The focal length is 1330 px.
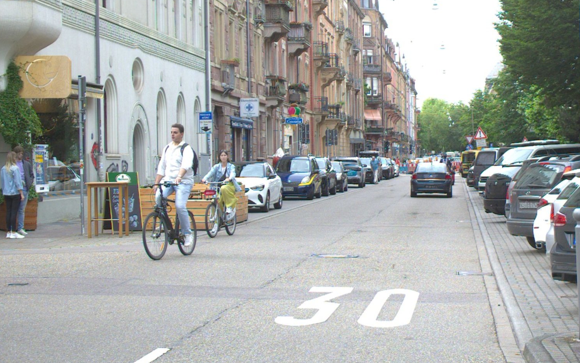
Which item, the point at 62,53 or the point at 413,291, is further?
the point at 62,53

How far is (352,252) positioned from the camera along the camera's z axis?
71.8 feet

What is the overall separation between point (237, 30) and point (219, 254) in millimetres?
33019

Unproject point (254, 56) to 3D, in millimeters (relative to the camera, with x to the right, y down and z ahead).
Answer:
(-1542, -5470, 58442)

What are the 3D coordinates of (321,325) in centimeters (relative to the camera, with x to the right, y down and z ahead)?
(29, 133, 1233)

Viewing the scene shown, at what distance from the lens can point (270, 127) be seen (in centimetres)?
6228

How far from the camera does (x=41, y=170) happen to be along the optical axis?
87.9ft

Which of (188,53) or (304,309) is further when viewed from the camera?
(188,53)

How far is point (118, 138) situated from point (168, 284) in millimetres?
20553

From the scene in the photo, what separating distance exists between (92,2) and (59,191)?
20.3ft

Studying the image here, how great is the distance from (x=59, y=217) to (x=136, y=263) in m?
11.3

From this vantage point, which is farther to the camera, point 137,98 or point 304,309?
point 137,98

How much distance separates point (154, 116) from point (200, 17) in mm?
8208

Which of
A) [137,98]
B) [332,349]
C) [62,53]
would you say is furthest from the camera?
[137,98]

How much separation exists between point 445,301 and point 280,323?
9.78 feet

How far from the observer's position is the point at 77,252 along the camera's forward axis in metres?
22.1

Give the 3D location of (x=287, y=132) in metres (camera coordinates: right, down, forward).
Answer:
(-0.14, -2.50, 68.16)

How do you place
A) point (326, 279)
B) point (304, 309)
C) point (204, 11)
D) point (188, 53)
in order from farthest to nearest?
point (204, 11), point (188, 53), point (326, 279), point (304, 309)

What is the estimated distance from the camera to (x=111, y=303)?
563 inches

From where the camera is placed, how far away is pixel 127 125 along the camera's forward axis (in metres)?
36.6

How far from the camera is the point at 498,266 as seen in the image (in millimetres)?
19713

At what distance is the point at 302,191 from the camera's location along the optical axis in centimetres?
4897

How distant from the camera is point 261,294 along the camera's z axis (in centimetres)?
1544
